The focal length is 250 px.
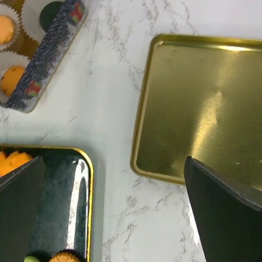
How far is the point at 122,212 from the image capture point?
307 millimetres

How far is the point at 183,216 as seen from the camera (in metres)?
0.297

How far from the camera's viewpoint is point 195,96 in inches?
11.96

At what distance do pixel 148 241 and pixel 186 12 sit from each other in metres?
0.286

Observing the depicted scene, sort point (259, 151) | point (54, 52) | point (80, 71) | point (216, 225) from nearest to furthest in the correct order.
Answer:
point (216, 225) → point (259, 151) → point (54, 52) → point (80, 71)

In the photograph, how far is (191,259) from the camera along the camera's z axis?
291 mm

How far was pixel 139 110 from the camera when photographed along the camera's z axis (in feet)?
1.003

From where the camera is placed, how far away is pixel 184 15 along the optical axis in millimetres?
319

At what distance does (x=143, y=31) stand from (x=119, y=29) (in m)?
0.033

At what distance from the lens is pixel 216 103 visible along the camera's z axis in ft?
0.983

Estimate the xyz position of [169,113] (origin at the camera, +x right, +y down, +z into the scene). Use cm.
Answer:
(4.5, -2.2, 30.6)

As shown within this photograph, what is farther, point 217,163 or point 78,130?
point 78,130

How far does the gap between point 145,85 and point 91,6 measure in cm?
13.8

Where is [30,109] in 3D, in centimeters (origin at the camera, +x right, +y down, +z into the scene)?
(-13.6, -2.9, 33.0)

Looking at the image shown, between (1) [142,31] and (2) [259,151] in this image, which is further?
(1) [142,31]

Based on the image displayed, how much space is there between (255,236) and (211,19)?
0.974 feet

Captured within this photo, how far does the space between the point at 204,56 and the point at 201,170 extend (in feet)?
0.723

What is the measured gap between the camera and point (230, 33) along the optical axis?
1.011 feet

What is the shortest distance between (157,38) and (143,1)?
0.202ft

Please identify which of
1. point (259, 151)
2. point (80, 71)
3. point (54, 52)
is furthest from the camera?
point (80, 71)

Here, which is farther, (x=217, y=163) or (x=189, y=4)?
(x=189, y=4)

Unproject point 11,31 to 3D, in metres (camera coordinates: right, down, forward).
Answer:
(-0.163, -0.136, 0.331)

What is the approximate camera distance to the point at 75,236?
31.0cm
